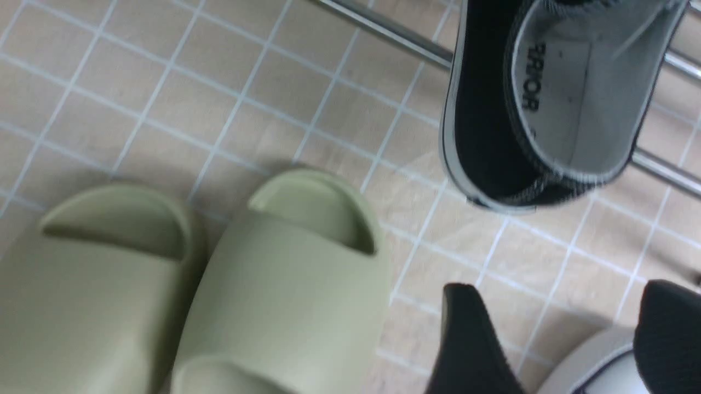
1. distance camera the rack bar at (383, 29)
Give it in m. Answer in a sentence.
The depth is 0.254m.
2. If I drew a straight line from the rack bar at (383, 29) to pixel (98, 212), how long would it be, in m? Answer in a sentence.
It comes to 0.190m.
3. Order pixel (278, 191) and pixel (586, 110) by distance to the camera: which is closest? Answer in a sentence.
The closer one is pixel (586, 110).
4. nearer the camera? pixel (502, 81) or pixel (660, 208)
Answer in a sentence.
That would be pixel (502, 81).
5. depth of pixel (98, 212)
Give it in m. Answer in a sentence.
I'd say 0.288m.
